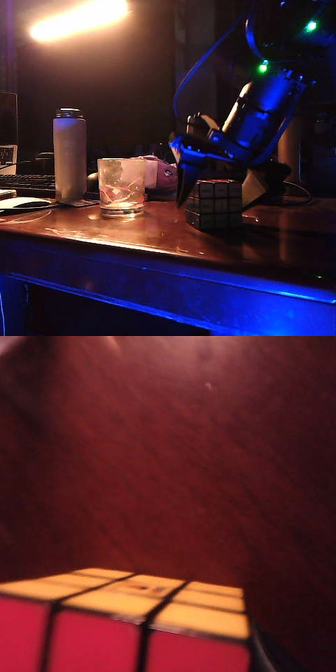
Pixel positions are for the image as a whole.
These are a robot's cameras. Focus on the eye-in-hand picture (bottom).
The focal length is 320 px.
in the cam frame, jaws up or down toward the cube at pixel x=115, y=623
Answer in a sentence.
Nudge it up.
